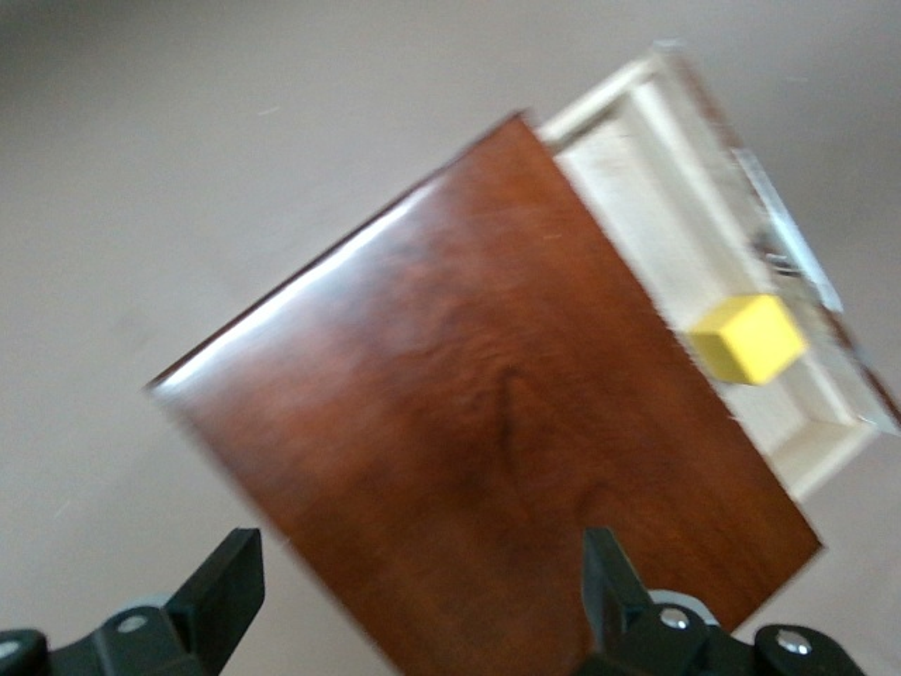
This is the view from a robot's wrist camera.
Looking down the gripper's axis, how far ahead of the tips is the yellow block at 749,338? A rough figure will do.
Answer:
23 cm more.
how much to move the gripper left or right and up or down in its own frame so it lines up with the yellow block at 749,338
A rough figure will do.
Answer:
It's 22 cm to the right and 5 cm up in the gripper's frame.
